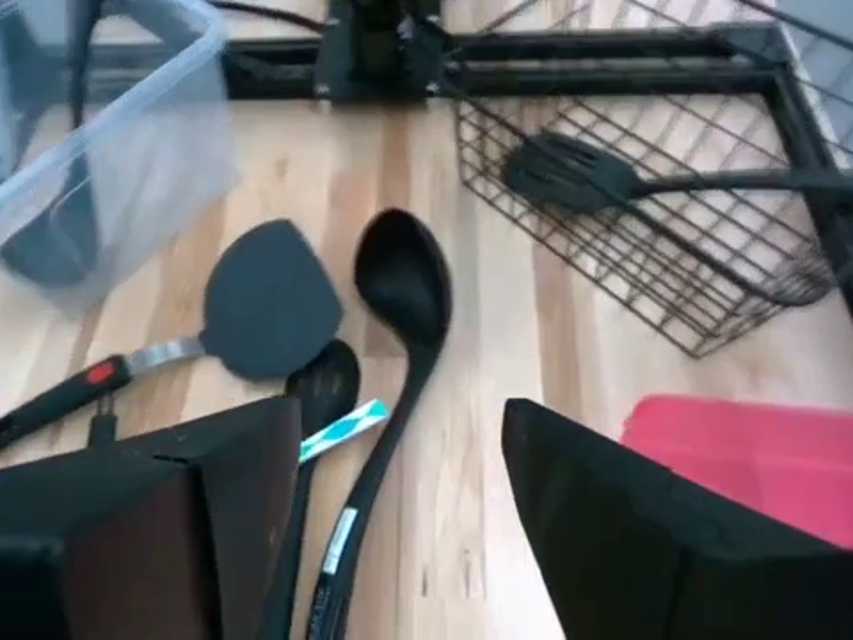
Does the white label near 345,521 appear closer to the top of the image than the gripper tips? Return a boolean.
false

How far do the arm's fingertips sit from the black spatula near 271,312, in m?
0.337 metres

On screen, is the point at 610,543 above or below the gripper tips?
below

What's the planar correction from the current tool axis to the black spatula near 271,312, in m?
left: 0.070 metres, down: 0.091 metres

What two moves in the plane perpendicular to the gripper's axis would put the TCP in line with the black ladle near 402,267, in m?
right: 0.029 metres, down: 0.056 metres

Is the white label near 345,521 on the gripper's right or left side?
left

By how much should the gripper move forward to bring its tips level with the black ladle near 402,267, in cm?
31.7 centimetres

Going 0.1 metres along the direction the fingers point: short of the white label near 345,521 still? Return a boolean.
true

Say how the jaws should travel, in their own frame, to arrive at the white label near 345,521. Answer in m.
left: 0.013 metres, down: 0.186 metres, forward: 0.196 metres

